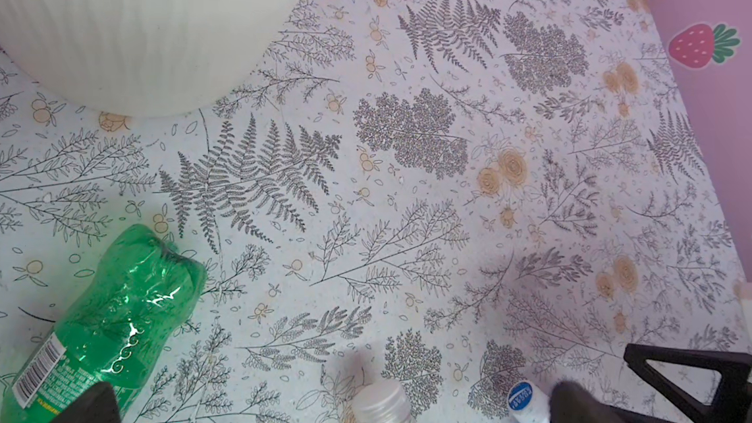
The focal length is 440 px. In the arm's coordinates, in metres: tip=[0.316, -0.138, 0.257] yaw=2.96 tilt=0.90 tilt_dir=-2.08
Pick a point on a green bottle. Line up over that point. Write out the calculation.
Green bottle: at (108, 337)
Where the gripper would land: (197, 361)
Error right in the image ≈ -0.054 m
Error up in the image ≈ 0.014 m
Image right, in the arm's axes = (cos(yaw), sin(yaw)) = (cos(2.96), sin(2.96)) = (-0.984, 0.181)
Image up, in the arm's axes = (-sin(yaw), cos(yaw)) = (-0.181, -0.984)
Move = error right × image right + error up × image up = -0.054 × (-0.984, 0.181) + 0.014 × (-0.181, -0.984) = (0.051, -0.024) m
Target = tip + move = (0.316, -0.138) + (0.051, -0.024) = (0.367, -0.162) m
Distance to move = √(0.051² + (-0.024)²) = 0.056 m
Lined up to begin with (within 0.02 m)? 0.056 ≥ 0.02, so no
